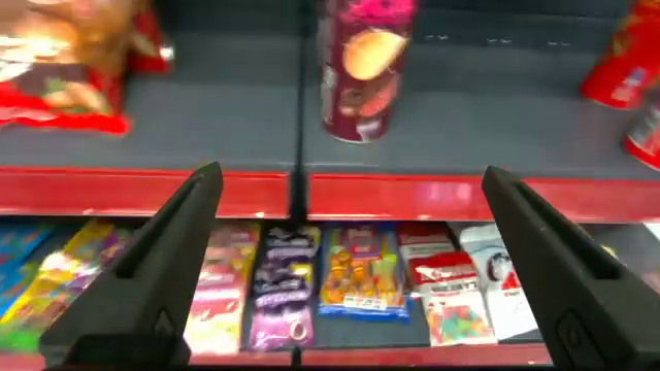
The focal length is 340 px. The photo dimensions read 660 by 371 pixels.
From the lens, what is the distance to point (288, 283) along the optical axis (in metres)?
0.648

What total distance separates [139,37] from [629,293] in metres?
0.472

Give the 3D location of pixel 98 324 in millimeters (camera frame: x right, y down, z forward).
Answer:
(-46, 26, 66)

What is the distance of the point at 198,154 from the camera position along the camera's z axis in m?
0.287

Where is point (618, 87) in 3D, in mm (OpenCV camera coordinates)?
(339, -125, 395)

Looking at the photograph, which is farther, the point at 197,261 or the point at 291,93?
the point at 291,93

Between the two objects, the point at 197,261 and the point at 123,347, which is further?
the point at 197,261

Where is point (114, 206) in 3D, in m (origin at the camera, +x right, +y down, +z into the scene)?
(-0.184, 0.012, 0.286)

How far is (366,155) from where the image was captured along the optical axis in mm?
300

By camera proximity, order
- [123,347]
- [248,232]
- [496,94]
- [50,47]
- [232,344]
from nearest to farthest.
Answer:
[123,347], [50,47], [496,94], [232,344], [248,232]

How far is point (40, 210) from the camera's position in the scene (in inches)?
11.10

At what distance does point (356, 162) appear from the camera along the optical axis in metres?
0.291

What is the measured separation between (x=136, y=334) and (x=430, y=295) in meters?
0.633

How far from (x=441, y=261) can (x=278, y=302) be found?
1.082 feet

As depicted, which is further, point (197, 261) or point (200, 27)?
point (200, 27)

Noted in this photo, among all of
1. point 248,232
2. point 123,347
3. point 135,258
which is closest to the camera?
point 123,347

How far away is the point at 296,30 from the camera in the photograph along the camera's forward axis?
1.579 ft

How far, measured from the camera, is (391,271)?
662mm

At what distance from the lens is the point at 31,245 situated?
0.683m

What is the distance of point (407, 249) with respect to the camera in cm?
71.2

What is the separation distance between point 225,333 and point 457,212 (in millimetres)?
464

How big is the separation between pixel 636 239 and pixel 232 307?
3.112 feet

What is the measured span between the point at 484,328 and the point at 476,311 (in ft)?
0.100
